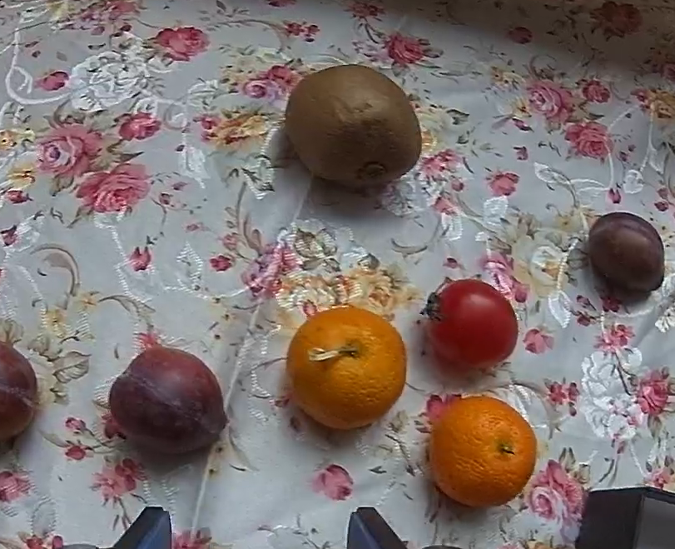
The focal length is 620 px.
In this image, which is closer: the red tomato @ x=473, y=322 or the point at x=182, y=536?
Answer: the point at x=182, y=536
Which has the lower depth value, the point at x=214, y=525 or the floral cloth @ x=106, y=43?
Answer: the point at x=214, y=525
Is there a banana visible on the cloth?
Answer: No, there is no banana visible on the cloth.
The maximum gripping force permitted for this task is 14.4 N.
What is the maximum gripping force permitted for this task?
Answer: 14.4 N
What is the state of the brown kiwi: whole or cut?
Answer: Whole and uncut
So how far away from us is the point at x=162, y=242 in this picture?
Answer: approximately 24.0 cm
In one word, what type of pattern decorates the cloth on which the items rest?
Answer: Floral
